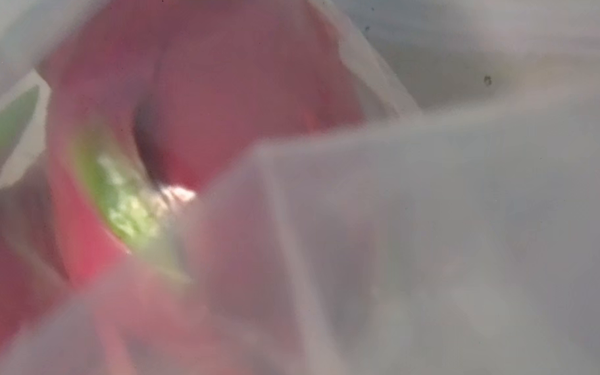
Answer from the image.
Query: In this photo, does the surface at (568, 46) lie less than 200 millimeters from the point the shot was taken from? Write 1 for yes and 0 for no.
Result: 1
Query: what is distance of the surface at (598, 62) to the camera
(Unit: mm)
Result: 146 millimeters
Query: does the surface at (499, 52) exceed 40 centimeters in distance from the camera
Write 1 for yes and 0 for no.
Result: 0
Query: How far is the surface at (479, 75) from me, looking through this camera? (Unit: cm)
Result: 16.1 centimeters
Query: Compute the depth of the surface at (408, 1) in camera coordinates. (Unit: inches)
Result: 7.2 inches
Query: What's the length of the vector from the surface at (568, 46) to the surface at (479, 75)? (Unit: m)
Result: 0.027 meters
